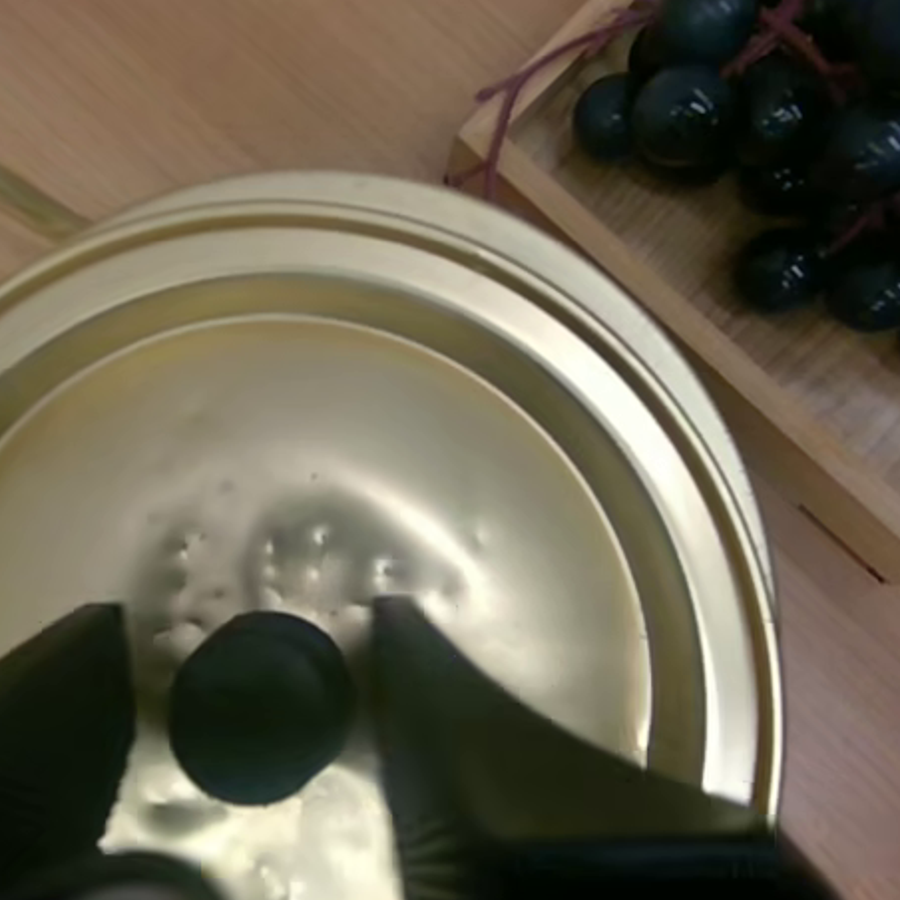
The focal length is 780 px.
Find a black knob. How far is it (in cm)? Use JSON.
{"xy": [263, 693], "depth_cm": 10.6}
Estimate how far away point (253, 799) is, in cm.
10.6
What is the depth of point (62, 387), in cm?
14.2
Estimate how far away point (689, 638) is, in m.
0.136
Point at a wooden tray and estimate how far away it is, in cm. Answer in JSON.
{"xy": [853, 435], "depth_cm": 19.8}
